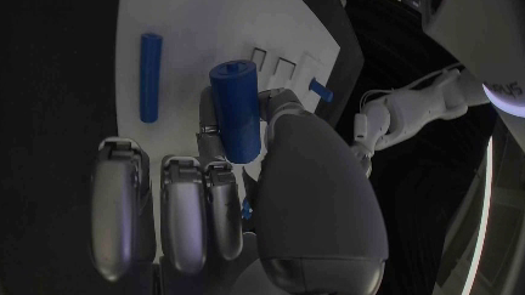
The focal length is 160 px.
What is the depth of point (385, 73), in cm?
90.3
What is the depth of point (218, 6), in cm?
12.2
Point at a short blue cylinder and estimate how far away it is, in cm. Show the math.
Pixel: (150, 61)
Edges: (147, 122), (152, 34)
Size in pixels = √((152 - 147)² + (122 - 34)²) = 88 px
True size ≈ 5.2 cm
Depth = focal length · true size / size in pixels = 160 · 5.2 / 88 = 9.5 cm
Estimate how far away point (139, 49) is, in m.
0.10
